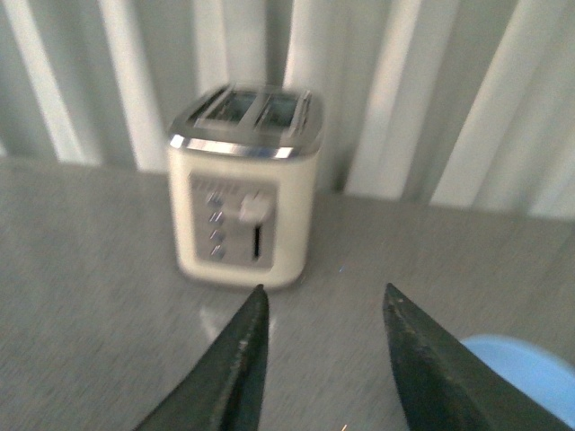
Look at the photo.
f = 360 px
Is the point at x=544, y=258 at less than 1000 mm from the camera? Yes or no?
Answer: yes
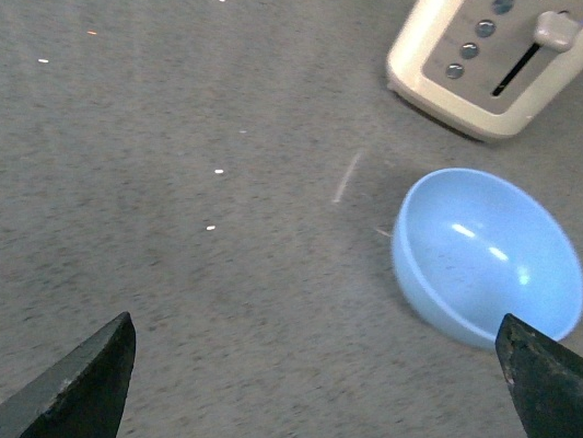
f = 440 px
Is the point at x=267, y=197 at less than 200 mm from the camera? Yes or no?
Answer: no
